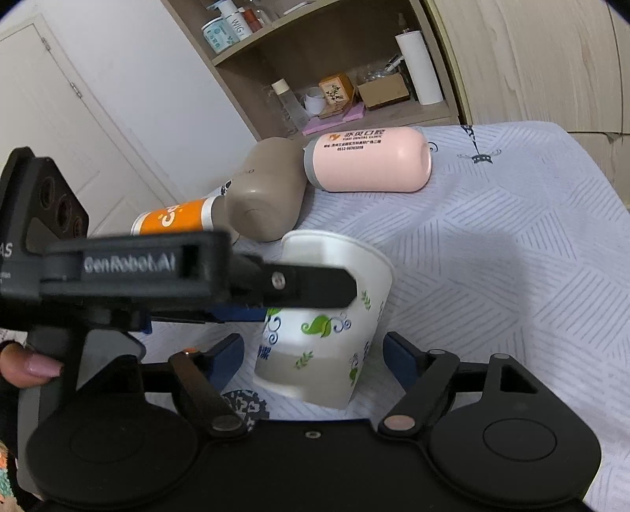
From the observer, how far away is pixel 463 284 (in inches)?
6.69

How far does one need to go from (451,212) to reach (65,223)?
0.916 feet

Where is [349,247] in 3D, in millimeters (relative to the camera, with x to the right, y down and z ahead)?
(17, -11, 133)

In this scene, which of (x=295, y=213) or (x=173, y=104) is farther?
(x=173, y=104)

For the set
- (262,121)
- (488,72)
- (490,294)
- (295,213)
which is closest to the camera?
(490,294)

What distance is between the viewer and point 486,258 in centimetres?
17.4

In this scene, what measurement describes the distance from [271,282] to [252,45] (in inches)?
29.62

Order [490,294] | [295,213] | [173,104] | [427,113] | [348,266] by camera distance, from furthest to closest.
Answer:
[173,104]
[427,113]
[295,213]
[490,294]
[348,266]

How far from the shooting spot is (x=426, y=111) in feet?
1.818

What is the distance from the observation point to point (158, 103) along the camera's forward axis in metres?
1.029

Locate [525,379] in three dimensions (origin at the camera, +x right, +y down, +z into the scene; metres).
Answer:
(0.064, 0.032, 0.067)

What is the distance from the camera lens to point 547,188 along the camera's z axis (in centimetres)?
18.0

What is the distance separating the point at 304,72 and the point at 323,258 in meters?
0.886

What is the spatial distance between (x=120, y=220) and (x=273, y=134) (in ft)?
3.041

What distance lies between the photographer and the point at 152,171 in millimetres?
1314

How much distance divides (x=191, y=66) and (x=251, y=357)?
1.188m

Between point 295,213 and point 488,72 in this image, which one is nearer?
point 295,213

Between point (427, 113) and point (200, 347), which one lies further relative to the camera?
point (427, 113)

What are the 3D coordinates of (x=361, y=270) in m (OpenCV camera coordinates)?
(0.022, -0.001, 0.132)

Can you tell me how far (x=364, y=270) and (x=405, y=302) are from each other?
66 mm

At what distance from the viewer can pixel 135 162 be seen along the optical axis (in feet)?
4.012

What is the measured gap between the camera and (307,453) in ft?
0.162

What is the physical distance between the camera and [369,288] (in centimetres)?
13.3
